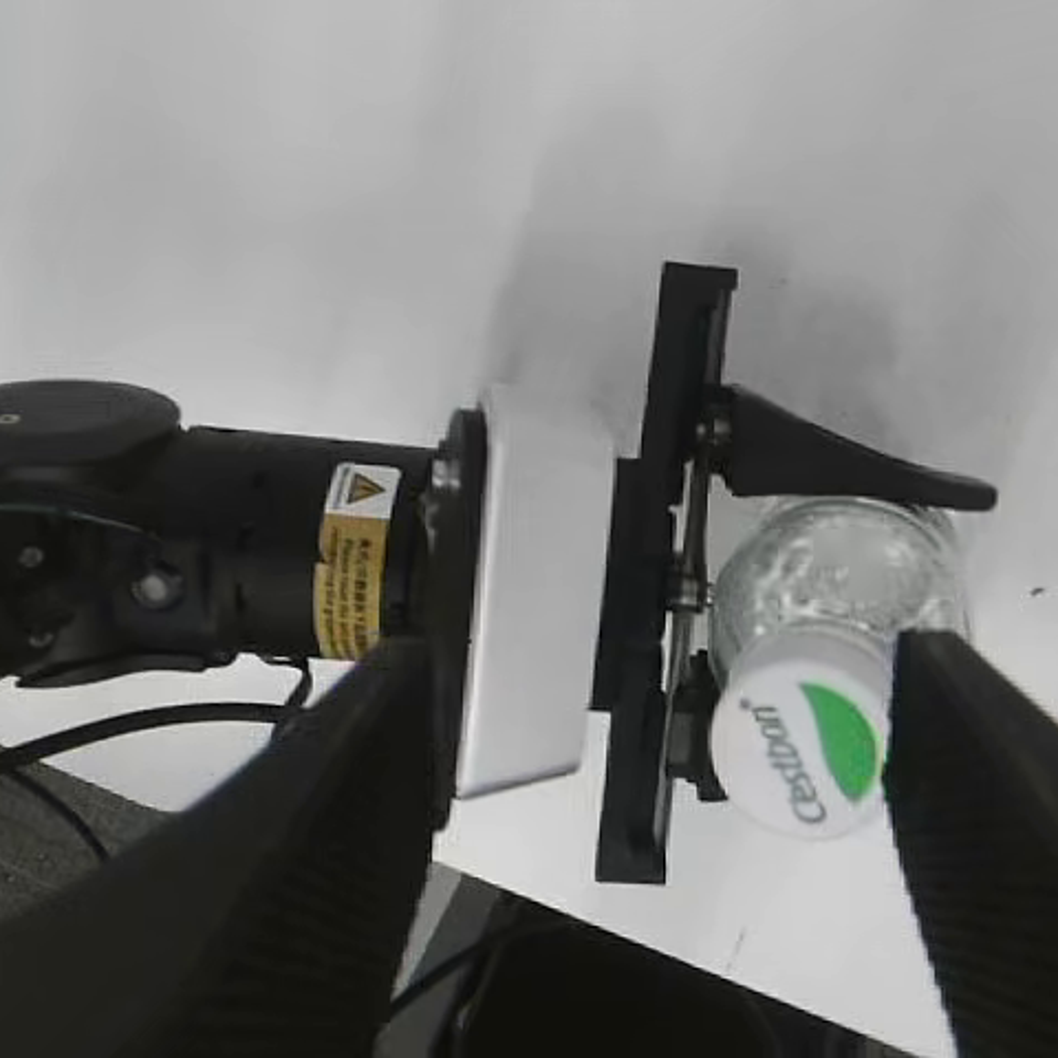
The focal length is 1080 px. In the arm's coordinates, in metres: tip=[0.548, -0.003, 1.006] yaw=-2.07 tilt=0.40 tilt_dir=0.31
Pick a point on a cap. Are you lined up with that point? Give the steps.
Cap: at (805, 757)
Going straight down, the gripper lands at: (823, 514)
Offset right in the image ~ 0.008 m
Offset up in the image ~ -0.027 m
Image right, in the arm's axes = (cos(yaw), sin(yaw)) = (cos(-2.07), sin(-2.07)) = (-0.479, -0.878)
Image up, in the arm's axes = (-sin(yaw), cos(yaw)) = (0.878, -0.479)
Move = offset right * image right + offset up * image up = 0.008 * (-0.479, -0.878) + (-0.027) * (0.878, -0.479) = (-0.028, 0.006) m
New position = tip + move = (0.548, -0.003) + (-0.028, 0.006) = (0.520, 0.003) m
Distance to move = sqrt((-0.028)**2 + 0.006**2) = 0.029 m
Lined up (within 0.02 m)? 0.029 >= 0.02, so no
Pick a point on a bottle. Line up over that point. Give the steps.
Bottle: at (836, 580)
Going straight down, the gripper lands at: (823, 514)
Offset right in the image ~ 0.004 m
Offset up in the image ~ -0.012 m
Image right, in the arm's axes = (cos(yaw), sin(yaw)) = (cos(-2.07), sin(-2.07)) = (-0.479, -0.878)
Image up, in the arm's axes = (-sin(yaw), cos(yaw)) = (0.878, -0.479)
Move = offset right * image right + offset up * image up = 0.004 * (-0.479, -0.878) + (-0.012) * (0.878, -0.479) = (-0.012, 0.002) m
New position = tip + move = (0.548, -0.003) + (-0.012, 0.002) = (0.536, -0.001) m
Distance to move = sqrt((-0.012)**2 + 0.002**2) = 0.012 m
Lined up before moving (within 0.02 m)? 0.012 < 0.02, so yes
